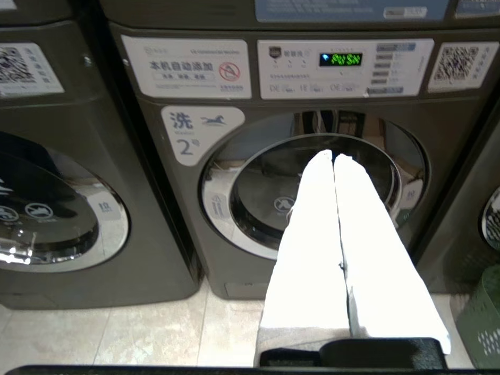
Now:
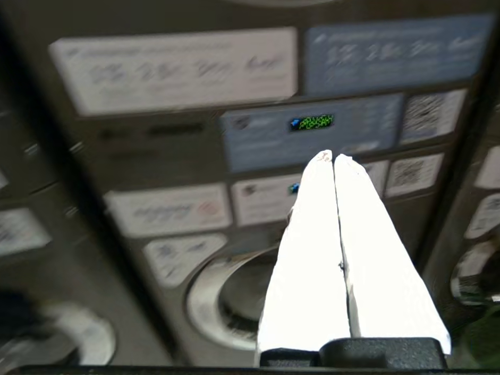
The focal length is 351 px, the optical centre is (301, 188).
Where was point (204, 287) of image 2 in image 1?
[220, 173]
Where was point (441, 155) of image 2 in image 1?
[499, 45]
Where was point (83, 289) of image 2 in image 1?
[99, 156]
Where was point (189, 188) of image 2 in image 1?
[209, 40]
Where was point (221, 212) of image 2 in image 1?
[242, 79]
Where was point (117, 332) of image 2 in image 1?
[129, 214]
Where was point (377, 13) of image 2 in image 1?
out of view
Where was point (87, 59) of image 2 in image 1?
out of view
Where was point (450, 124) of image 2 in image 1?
out of view
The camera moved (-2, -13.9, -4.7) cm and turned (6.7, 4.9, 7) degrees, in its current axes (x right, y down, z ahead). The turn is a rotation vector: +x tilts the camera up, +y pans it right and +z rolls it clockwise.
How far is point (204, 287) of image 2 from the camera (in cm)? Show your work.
Same point in image 1: (220, 173)
Lens distortion: small
Without the rotation = (220, 173) rotated by (-6.7, -4.9, -7) degrees = (189, 226)
Shift in y = 226 − 287 = -61 px
Pixels from centre = 226 − 188 = 38 px
Depth = (focal length × move down − pixels from centre × move ahead) / shift = (351 × (-13.9) − 38 × (-4.7)) / (-61) = (-4878.9 − (-178.6)) / (-61) = -4700.3 / (-61) = 77.1 cm
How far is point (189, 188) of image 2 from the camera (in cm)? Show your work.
Same point in image 1: (209, 40)
Lens distortion: small
Without the rotation = (209, 40) rotated by (-6.7, -4.9, -7) degrees = (166, 97)
Shift in y = 97 − 188 = -91 px
Pixels from centre = 97 − 188 = -91 px
Depth = (focal length × move down − pixels from centre × move ahead) / shift = (351 × (-13.9) − (-91) × (-4.7)) / (-91) = (-4878.9 − 427.7) / (-91) = -5306.6 / (-91) = 58.3 cm
